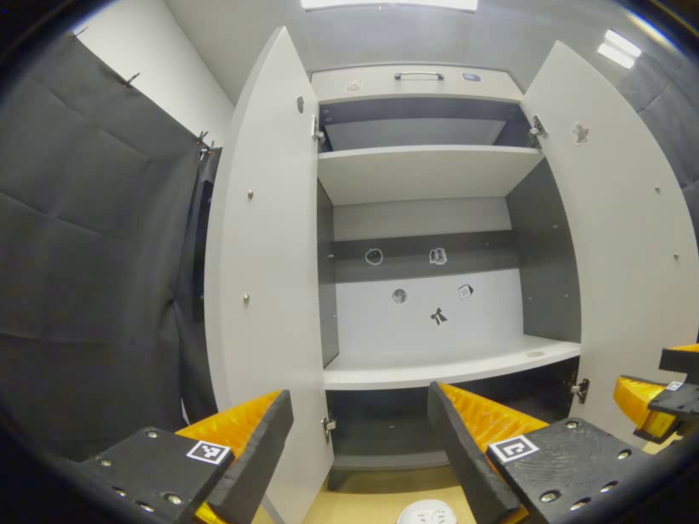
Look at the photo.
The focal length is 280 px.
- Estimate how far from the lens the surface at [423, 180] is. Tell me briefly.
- Estimated at 598 mm.
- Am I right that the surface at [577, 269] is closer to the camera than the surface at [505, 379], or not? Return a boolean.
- True
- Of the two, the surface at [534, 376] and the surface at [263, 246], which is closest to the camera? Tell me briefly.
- the surface at [263, 246]
